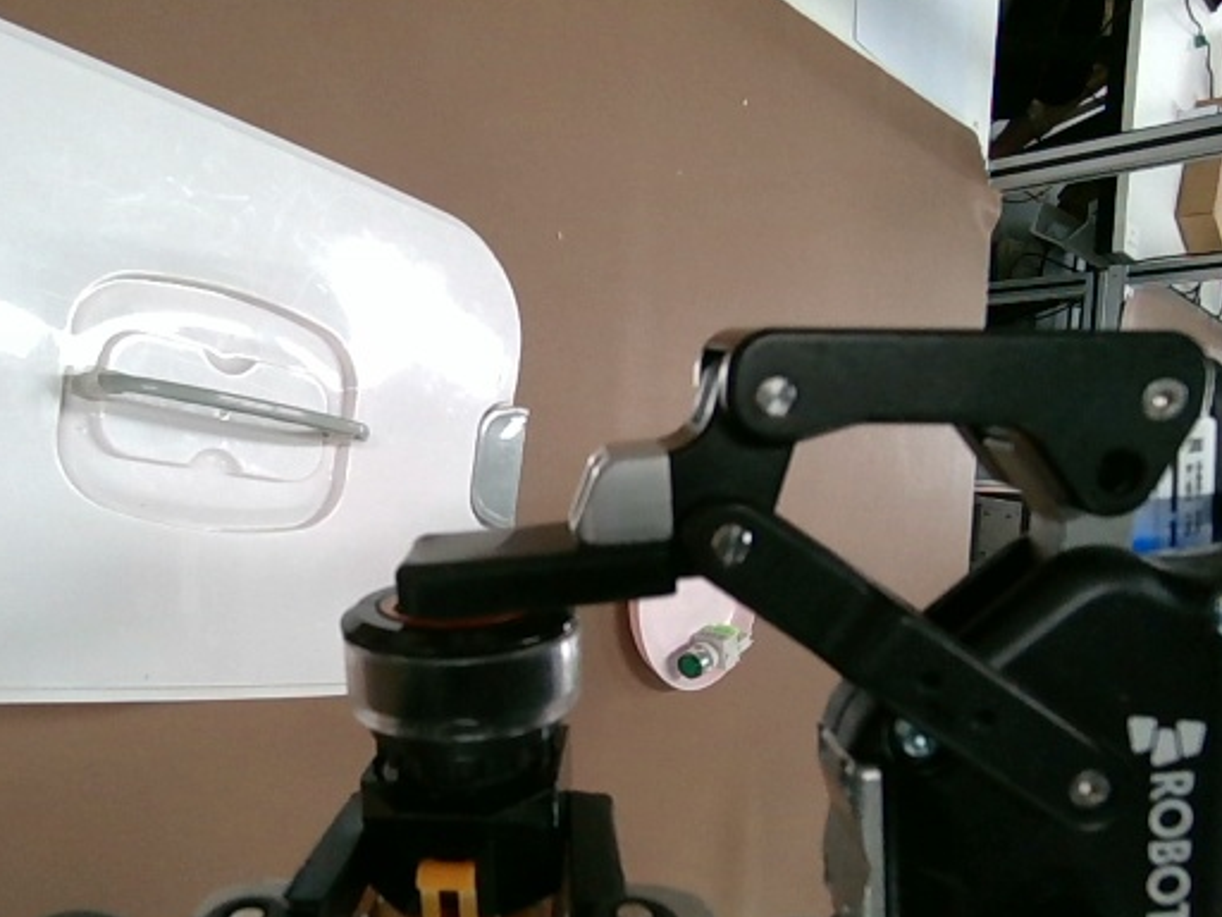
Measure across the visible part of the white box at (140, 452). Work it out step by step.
True span ≈ 23.5 cm
Edge pixels: (140, 79), (140, 700)
Span in pixels = 700 - 79 = 621 px
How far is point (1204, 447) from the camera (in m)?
0.182
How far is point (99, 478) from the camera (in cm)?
34.3
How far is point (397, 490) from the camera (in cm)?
43.5
